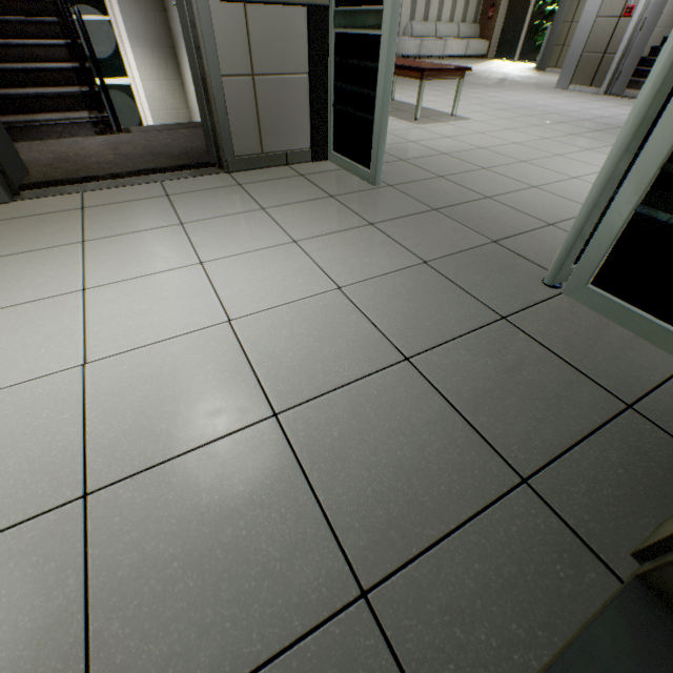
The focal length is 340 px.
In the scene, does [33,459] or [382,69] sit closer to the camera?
[33,459]

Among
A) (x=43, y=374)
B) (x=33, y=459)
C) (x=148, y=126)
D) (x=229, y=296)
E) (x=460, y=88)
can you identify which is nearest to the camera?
(x=33, y=459)

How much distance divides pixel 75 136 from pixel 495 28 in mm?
17283

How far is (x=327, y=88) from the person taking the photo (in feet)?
8.63

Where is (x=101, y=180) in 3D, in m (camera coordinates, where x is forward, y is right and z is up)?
(2.48, -1.73, 1.15)

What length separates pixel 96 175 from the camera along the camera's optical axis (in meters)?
2.56

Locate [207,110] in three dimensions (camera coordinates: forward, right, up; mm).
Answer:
(2463, -943, 1651)

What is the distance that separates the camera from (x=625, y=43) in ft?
19.9

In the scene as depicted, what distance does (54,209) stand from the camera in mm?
2084

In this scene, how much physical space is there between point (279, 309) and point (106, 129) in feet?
11.7

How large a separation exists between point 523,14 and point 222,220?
1767 centimetres

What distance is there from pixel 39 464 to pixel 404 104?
20.4 feet

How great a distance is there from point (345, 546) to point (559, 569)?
1.56ft

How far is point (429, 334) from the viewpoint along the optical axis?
1303 millimetres

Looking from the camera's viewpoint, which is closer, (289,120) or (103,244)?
(103,244)

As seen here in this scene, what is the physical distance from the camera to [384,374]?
3.76ft

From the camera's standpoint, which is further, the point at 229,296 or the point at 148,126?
the point at 148,126

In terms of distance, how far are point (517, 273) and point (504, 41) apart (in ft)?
58.6

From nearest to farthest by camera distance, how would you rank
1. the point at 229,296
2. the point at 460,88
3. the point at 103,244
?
the point at 229,296 < the point at 103,244 < the point at 460,88

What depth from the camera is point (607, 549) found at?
772 mm

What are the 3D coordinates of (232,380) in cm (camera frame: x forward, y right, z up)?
(112, -34, -14)

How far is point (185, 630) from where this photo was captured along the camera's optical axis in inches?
25.7

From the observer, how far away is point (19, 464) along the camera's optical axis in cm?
89
